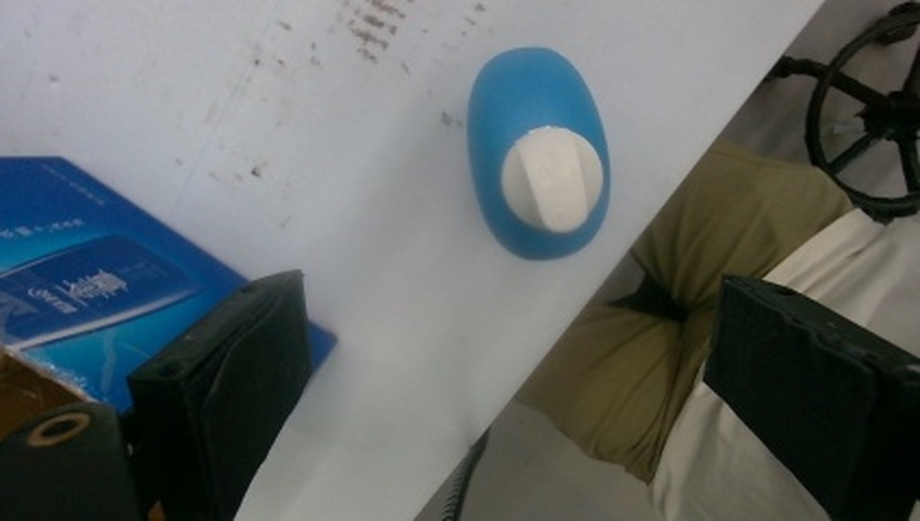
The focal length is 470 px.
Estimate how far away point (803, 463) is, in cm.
7.5
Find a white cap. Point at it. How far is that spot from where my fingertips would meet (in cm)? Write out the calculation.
Where the fingertips would meet: pixel (500, 292), depth ≈ 11.4 cm
White cap: pixel (550, 168), depth ≈ 14.5 cm
Forward = object depth - fingertip depth = 14.5 - 11.4 = 3.1 cm
Right of the fingertips ≈ 1.8 cm
Down from the fingertips ≈ -3.6 cm
Distance = √(forward² + right² + down²) = √(3.1² + 1.8² + (-3.6)²) = 5.1 cm
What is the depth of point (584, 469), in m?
1.124
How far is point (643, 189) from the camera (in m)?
0.340
